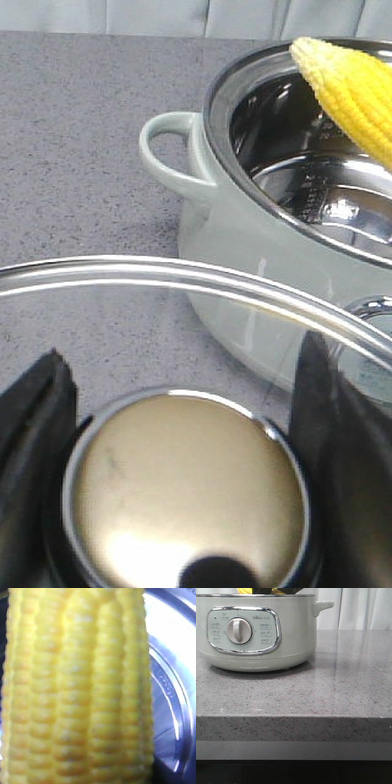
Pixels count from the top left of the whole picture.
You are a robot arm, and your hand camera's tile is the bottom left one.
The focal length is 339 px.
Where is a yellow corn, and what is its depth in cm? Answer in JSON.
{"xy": [76, 705], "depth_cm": 8.2}
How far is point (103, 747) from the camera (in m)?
0.083
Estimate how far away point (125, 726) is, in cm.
8.7
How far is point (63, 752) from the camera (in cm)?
8.1
